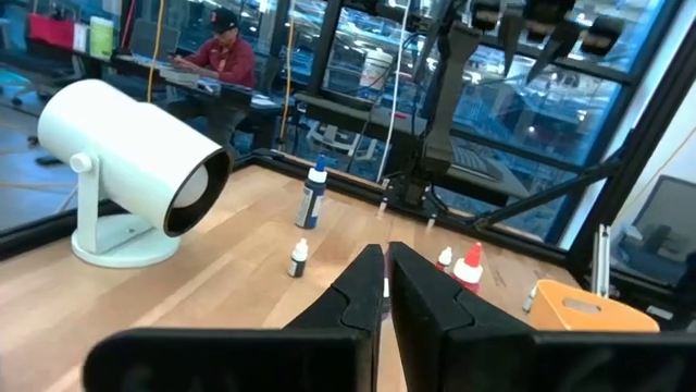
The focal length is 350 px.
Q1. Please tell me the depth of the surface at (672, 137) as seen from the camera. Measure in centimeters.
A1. 240.4 cm

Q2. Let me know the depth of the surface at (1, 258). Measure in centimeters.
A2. 32.6 cm

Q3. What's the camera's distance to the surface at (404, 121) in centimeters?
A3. 121.5 cm

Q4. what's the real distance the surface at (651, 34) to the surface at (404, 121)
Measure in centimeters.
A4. 278.6 cm

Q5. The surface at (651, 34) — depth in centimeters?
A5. 269.0 cm

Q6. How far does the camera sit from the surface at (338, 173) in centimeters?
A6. 89.3 cm

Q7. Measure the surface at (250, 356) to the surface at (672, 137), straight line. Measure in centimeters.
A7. 328.4 cm

